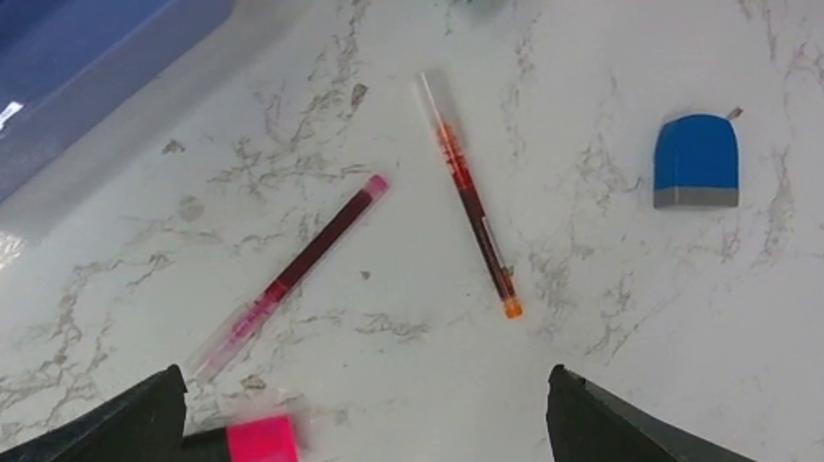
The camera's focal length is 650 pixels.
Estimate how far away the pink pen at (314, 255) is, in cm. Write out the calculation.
True span ≈ 14.0 cm
Edge pixels: (197, 372), (387, 183)
Span in pixels = √((387 − 197)² + (372 − 183)²) = 268 px
Distance = focal length × true span ÷ span in pixels = 650 × 14.0 ÷ 268 = 34.0 cm
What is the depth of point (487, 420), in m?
0.362
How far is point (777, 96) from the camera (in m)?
0.390
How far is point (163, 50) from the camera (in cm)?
30.1
